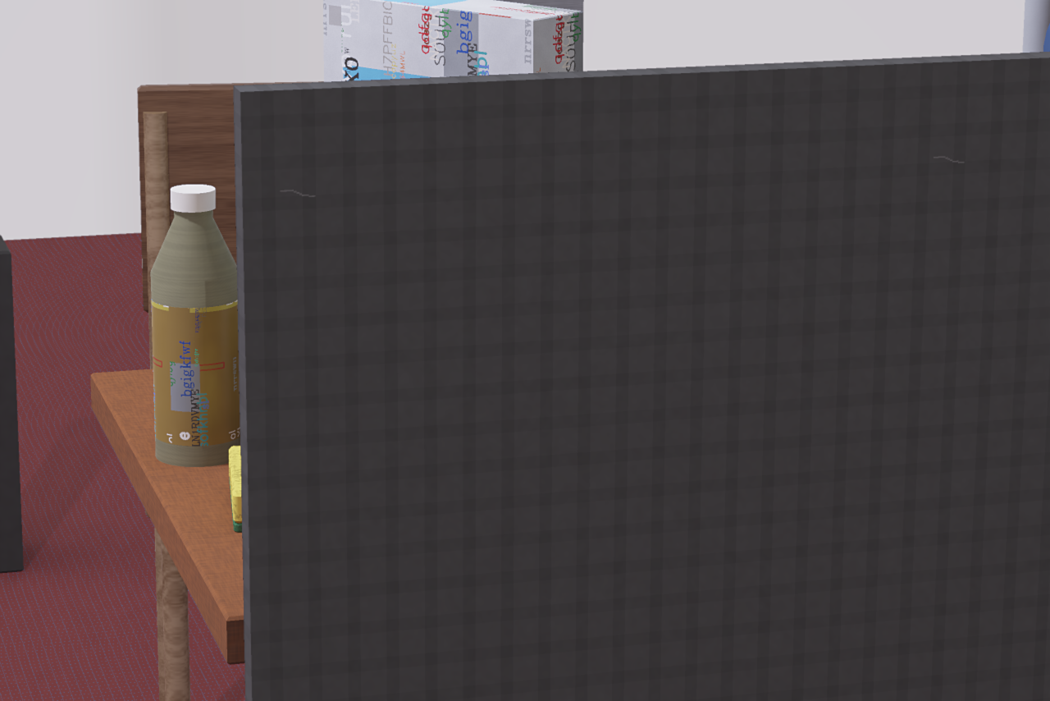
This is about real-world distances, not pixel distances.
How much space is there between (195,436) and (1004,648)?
23.25 inches

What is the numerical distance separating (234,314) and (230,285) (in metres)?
0.022

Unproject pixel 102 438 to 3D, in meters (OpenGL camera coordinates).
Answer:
(-0.724, -0.151, -5.106)

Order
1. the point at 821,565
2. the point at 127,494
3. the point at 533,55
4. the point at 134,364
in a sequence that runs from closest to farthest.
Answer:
1. the point at 821,565
2. the point at 533,55
3. the point at 127,494
4. the point at 134,364

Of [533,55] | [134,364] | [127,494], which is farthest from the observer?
[134,364]

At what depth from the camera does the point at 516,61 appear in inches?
76.91

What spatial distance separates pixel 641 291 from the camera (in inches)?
63.65

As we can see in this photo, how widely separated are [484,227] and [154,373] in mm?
510

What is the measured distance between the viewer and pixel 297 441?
62.33 inches

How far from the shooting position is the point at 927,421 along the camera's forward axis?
5.526ft

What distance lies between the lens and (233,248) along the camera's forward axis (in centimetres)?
359.0

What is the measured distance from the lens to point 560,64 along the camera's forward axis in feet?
6.453

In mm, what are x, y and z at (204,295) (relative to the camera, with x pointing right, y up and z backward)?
(-215, 37, -1998)

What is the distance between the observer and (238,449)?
197.7 centimetres

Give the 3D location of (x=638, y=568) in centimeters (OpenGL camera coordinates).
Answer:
(6.3, -12.1, -165.7)

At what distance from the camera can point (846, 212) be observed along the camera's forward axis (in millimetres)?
1639

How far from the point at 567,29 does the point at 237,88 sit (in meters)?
0.468

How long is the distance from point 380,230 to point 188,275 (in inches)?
17.85

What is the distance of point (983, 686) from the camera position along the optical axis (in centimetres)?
173.7

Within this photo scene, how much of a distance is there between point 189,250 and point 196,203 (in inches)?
1.25

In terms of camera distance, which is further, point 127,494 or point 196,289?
point 127,494

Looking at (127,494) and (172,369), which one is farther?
(127,494)
